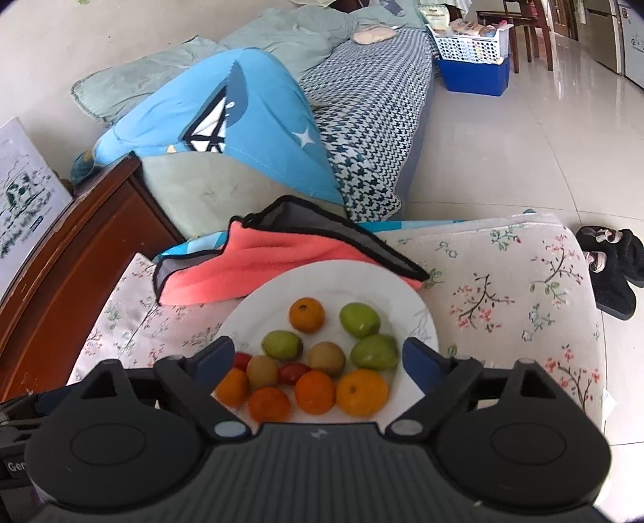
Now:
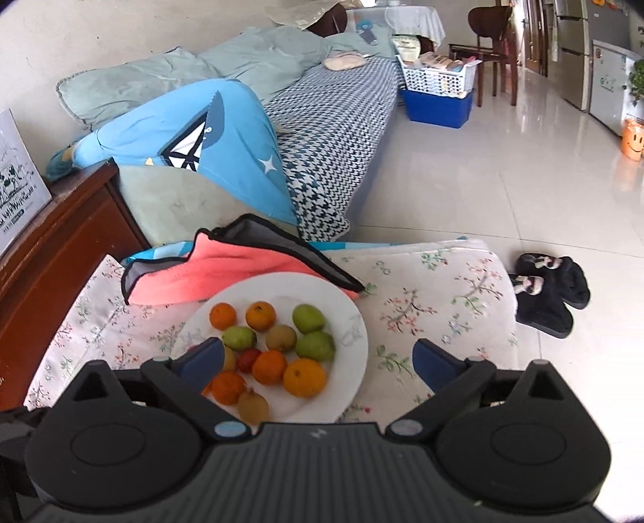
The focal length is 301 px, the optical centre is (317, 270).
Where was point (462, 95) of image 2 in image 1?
[499, 61]
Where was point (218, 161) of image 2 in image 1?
[245, 138]
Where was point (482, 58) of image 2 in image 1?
[513, 22]
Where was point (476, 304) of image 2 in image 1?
[558, 290]
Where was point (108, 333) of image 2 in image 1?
[140, 338]
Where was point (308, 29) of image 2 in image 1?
[330, 6]
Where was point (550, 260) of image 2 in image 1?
[611, 233]
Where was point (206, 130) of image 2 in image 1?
[228, 105]
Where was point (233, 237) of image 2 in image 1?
[271, 224]
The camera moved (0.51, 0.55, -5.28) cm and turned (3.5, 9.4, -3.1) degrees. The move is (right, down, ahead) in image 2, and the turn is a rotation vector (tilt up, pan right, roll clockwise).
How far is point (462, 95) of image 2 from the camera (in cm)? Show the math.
In image 1: (499, 61)
Lens distortion: too large to triangulate
Depth ≈ 121.8 cm
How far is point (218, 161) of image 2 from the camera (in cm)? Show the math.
In image 1: (245, 138)
Lens distortion: too large to triangulate
Depth ≈ 35.2 cm
